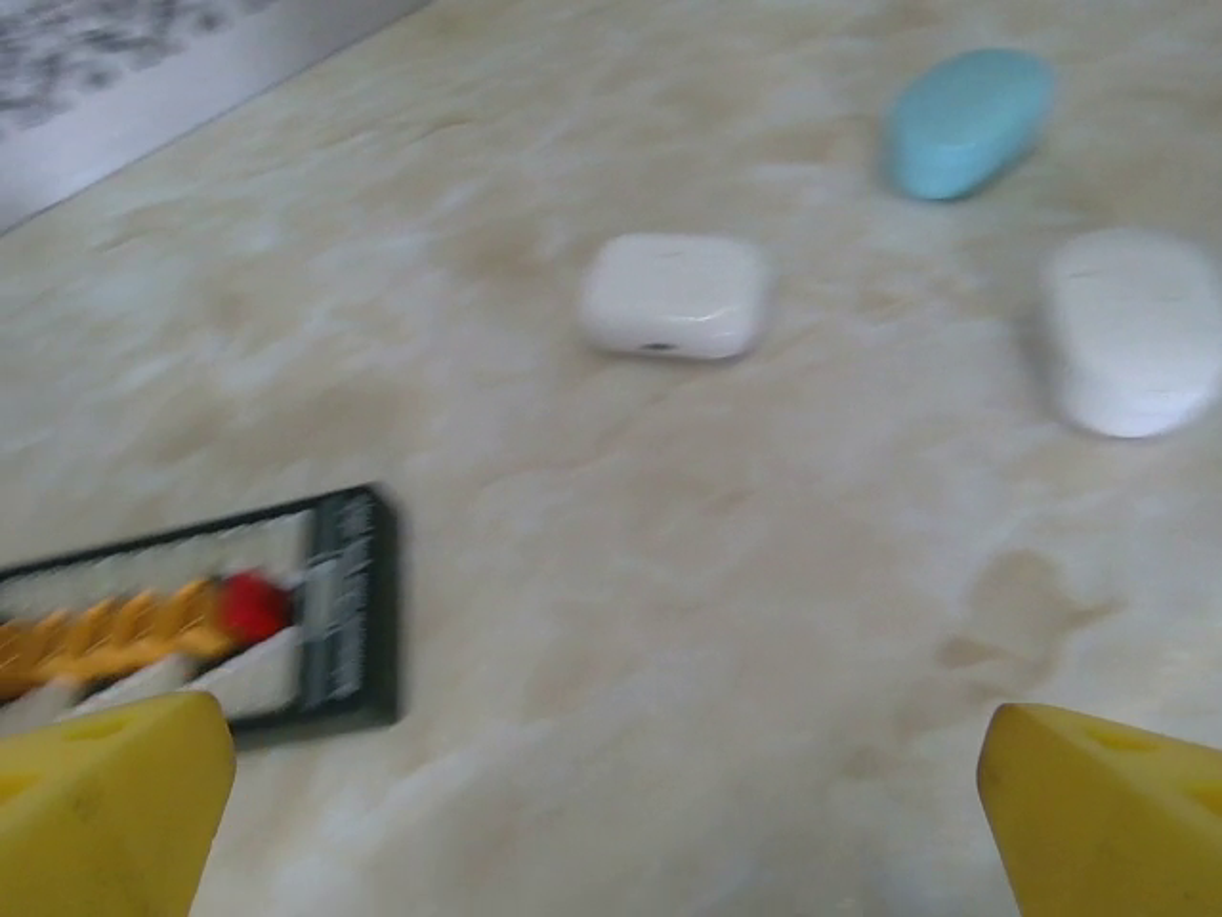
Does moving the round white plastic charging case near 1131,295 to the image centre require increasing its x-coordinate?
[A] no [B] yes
A
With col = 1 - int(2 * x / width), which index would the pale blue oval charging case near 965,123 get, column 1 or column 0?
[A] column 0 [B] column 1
A
